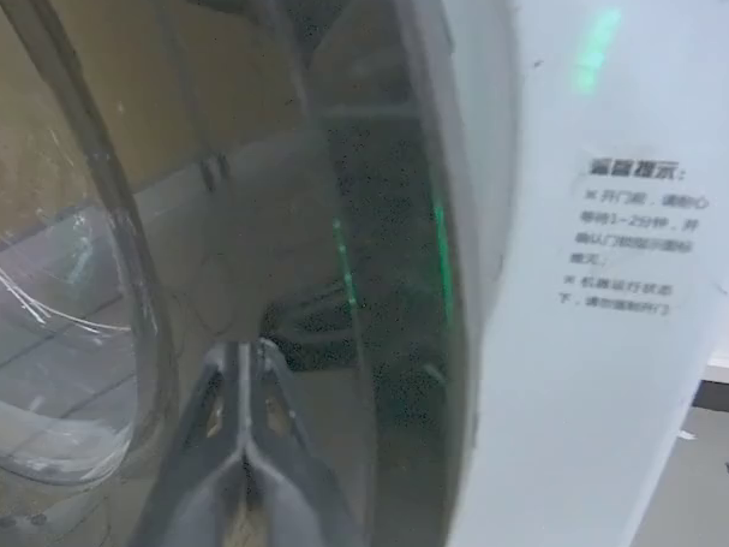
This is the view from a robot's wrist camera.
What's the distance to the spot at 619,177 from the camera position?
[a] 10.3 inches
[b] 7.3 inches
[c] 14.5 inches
b

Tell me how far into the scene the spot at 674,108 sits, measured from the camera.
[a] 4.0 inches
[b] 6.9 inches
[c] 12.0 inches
b

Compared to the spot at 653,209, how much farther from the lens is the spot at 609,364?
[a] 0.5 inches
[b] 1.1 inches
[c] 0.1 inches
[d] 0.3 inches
b

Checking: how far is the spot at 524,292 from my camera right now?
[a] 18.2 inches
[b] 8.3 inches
b

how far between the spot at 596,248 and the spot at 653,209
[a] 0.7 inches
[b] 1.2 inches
a

